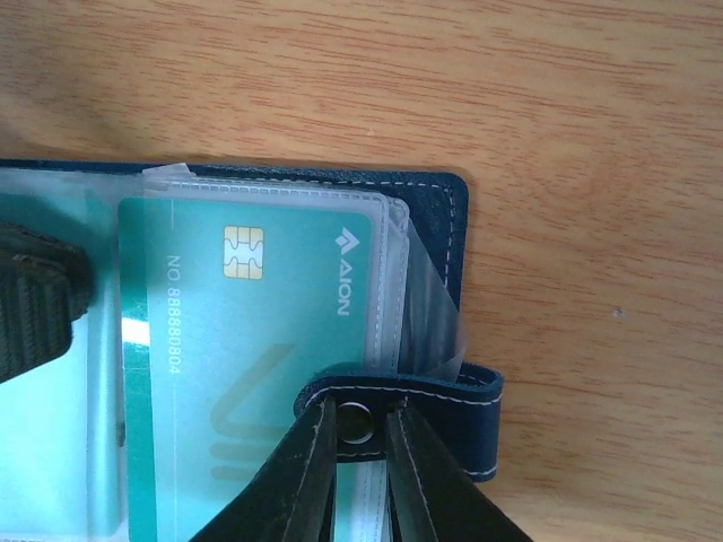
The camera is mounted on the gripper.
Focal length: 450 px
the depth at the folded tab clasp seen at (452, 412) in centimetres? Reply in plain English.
Approximately 8.8 centimeters.
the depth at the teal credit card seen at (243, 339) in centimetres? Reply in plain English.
Approximately 9.5 centimeters.
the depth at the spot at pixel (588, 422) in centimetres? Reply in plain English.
Approximately 9.6 centimeters.
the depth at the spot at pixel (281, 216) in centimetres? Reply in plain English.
Approximately 9.0 centimeters.
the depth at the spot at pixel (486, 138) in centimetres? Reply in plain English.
Approximately 9.2 centimeters.
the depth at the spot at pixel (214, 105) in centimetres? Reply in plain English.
Approximately 10.1 centimeters.
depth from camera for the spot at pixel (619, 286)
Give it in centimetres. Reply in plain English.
The camera is 9.1 centimeters from the spot at pixel (619, 286).
